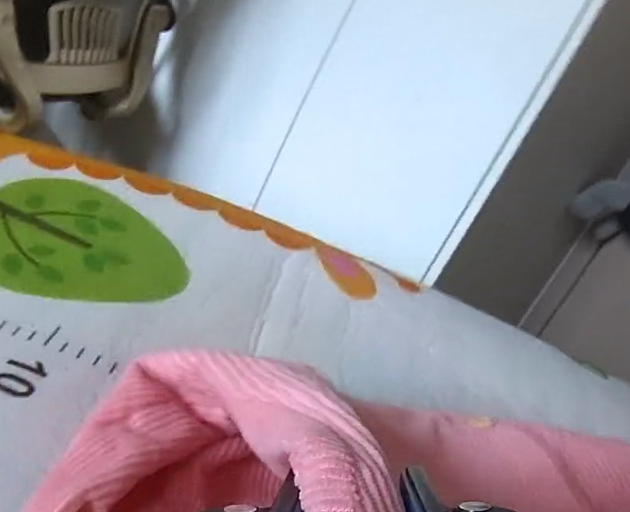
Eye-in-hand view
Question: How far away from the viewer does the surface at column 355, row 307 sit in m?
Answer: 0.452m

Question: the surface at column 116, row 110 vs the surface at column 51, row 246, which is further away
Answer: The surface at column 116, row 110

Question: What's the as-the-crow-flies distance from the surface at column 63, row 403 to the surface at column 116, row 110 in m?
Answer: 1.003m

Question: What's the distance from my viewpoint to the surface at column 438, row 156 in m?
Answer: 0.884m

